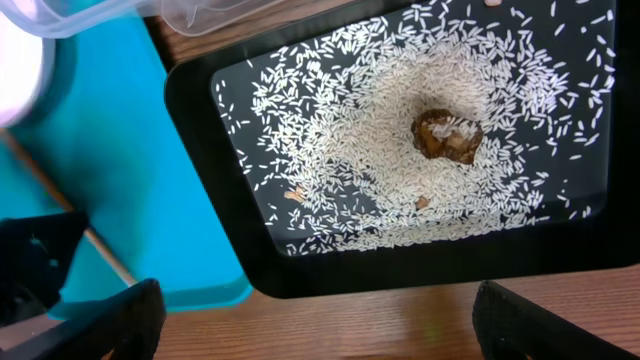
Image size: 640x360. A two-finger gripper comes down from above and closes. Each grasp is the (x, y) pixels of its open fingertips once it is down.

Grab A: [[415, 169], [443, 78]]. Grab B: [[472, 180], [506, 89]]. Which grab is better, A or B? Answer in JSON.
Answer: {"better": "A", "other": "slips"}

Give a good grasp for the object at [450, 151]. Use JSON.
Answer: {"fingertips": [[429, 161], [457, 95]]}

